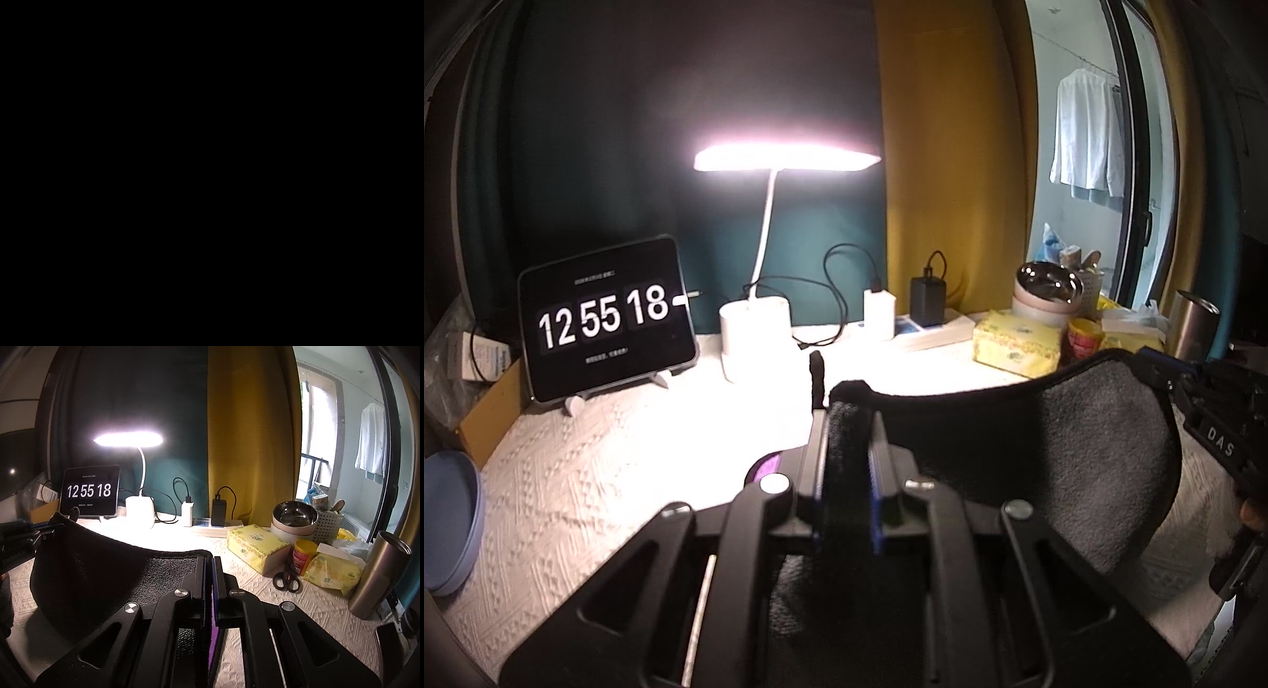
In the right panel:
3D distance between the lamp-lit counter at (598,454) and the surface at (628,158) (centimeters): 38
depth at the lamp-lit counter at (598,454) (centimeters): 24
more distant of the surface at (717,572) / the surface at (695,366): surface at (695,366)
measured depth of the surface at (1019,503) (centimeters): 7
